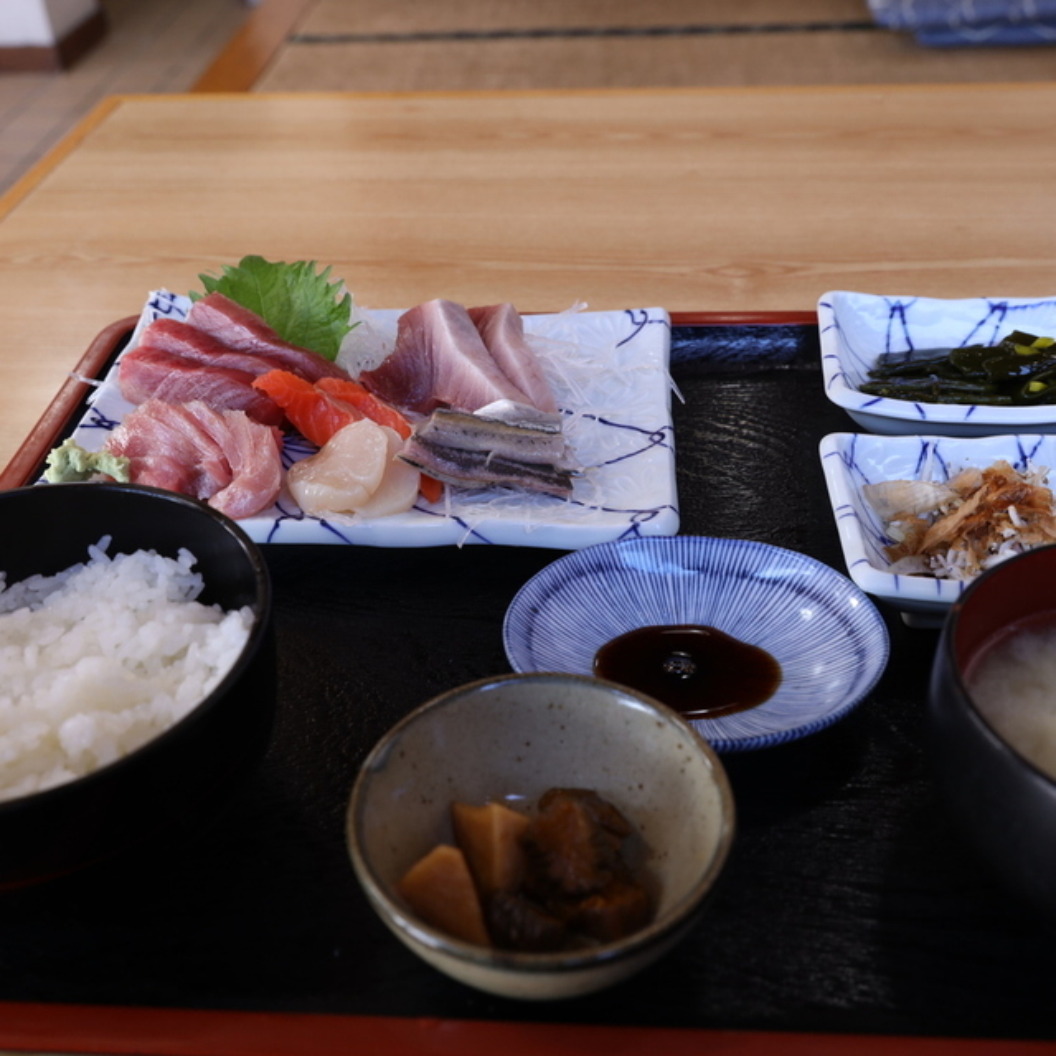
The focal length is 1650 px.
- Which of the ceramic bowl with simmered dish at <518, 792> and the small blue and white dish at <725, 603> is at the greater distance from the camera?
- The small blue and white dish
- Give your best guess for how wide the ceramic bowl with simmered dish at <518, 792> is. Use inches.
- 4.0 inches
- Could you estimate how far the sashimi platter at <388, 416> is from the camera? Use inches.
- 23.7 inches
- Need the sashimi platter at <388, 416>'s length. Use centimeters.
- 21.1 centimeters
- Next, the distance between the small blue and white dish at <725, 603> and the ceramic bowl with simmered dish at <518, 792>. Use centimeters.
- 11.2 centimeters
